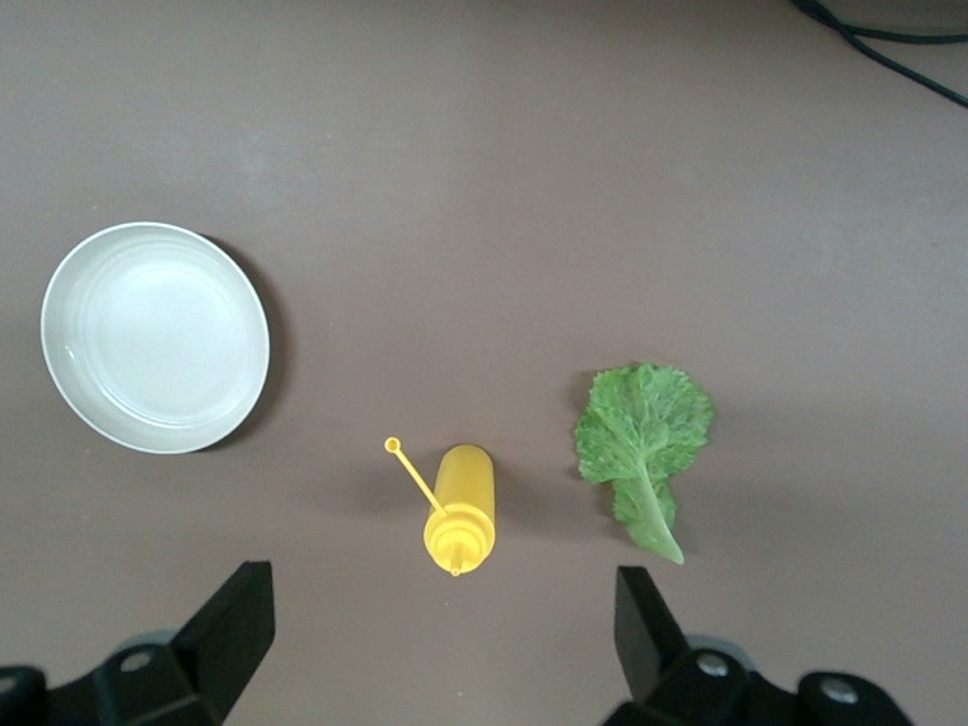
Measured against the yellow bottle at (x=459, y=533) and the lettuce at (x=640, y=431), the gripper tips sit closer to the yellow bottle.
